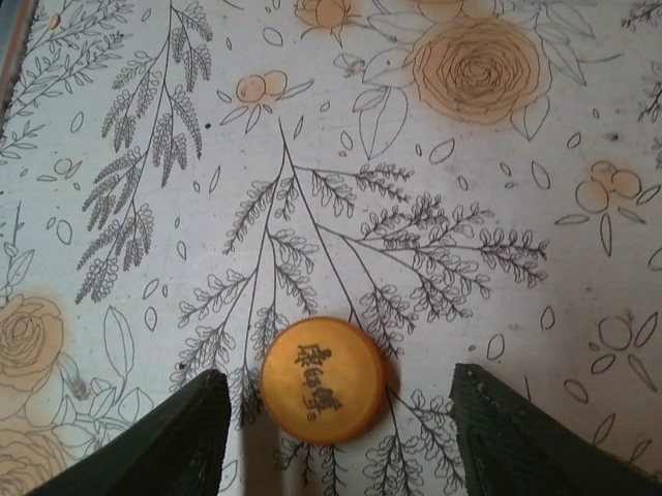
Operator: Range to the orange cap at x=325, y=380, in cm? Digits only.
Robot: 9.6
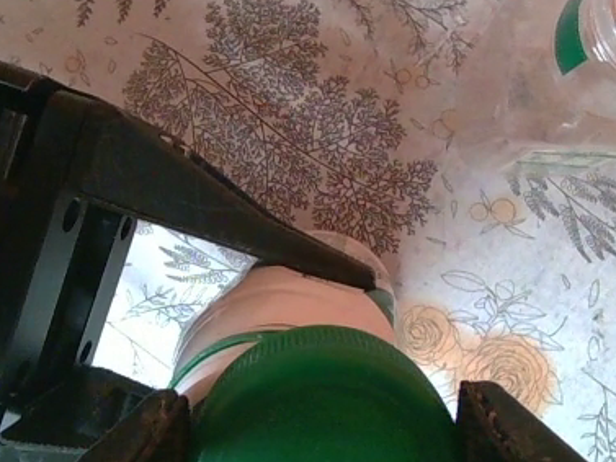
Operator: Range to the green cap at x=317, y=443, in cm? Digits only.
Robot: 8.9
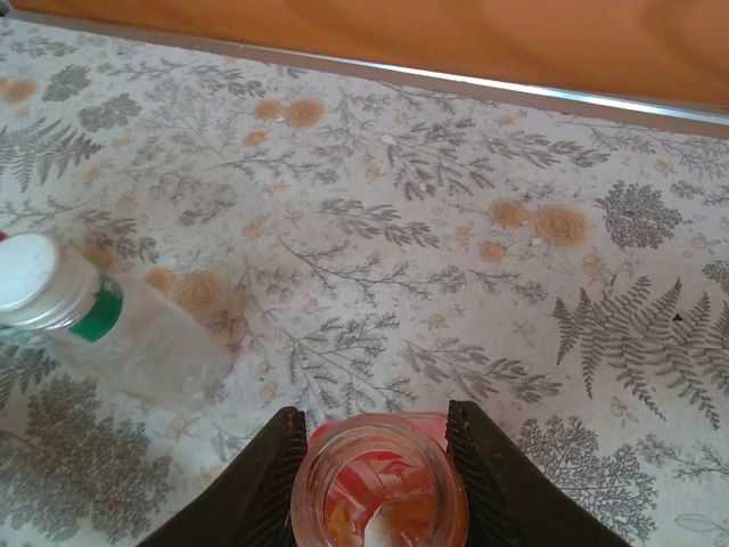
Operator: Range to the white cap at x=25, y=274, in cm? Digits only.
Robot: 18.5
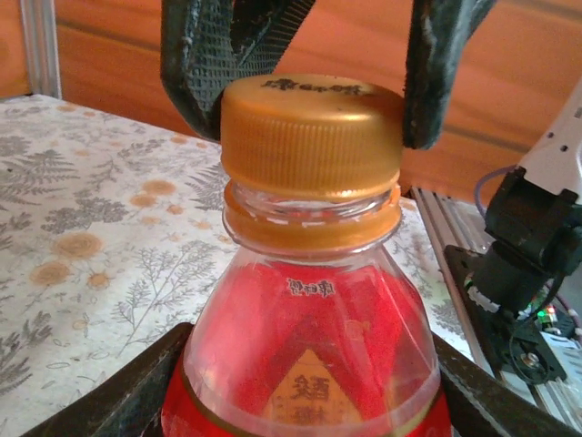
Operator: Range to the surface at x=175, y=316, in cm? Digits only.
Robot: 28.9
